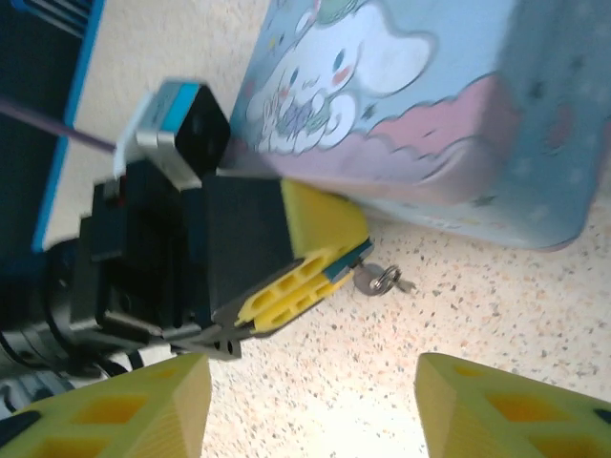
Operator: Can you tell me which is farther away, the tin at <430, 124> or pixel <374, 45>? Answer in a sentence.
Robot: Between pixel <374, 45> and the tin at <430, 124>, the one that lies farther from the camera is pixel <374, 45>.
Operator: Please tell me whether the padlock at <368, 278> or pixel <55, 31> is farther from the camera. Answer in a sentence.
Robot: Of the padlock at <368, 278> and pixel <55, 31>, the camera is farther from pixel <55, 31>.
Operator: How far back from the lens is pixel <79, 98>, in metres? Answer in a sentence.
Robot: The depth of pixel <79, 98> is 0.598 m.
